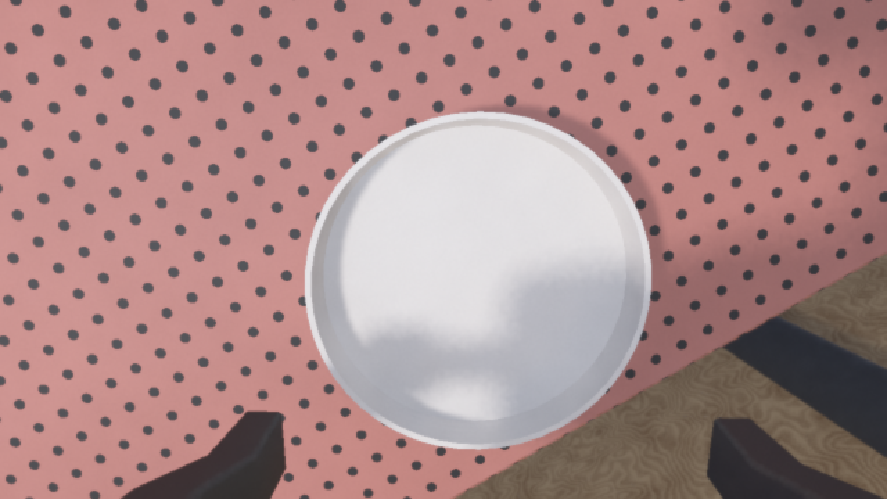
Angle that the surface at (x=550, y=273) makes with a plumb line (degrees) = 90°
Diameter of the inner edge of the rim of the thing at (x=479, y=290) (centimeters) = 9.6 cm
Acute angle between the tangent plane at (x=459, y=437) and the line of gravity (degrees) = 6°
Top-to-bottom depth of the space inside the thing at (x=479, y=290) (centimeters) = 1.2 cm
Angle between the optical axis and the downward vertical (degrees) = 11°
